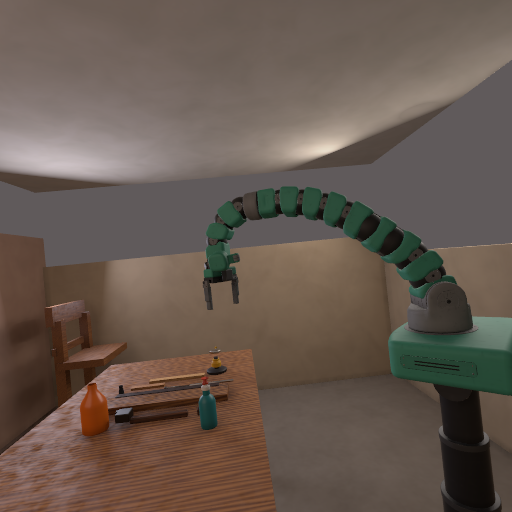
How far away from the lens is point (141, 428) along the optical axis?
1.196 m

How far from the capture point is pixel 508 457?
199.3 cm

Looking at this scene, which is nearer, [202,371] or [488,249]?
[202,371]

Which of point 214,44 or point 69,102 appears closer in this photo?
point 214,44

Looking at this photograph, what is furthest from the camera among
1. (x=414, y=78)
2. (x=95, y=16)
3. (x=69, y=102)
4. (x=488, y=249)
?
(x=488, y=249)

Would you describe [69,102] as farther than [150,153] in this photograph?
No

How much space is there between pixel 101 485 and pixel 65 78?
1.646 metres

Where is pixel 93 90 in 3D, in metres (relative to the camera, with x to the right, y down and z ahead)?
(-0.815, -0.830, 1.637)

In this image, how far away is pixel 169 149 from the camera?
2.546 metres

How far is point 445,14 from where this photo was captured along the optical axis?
1.345 metres

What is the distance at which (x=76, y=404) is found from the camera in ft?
4.879

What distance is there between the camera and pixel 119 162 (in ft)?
8.947

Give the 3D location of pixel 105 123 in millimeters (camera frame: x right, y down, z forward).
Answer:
(-924, -813, 2004)

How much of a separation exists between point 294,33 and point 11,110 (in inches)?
60.03

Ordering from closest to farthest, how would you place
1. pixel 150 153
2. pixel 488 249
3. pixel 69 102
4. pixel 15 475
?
pixel 15 475, pixel 69 102, pixel 488 249, pixel 150 153

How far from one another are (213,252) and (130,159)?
1989mm

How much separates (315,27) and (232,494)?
1.650 meters

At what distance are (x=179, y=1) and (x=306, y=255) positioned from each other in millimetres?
2615

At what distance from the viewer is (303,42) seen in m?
1.432

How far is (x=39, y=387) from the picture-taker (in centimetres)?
308.2

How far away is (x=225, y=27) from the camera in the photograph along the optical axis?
1.293 m

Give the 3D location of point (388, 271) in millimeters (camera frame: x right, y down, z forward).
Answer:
(1393, 163, 3432)

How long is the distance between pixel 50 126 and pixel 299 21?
1572 millimetres
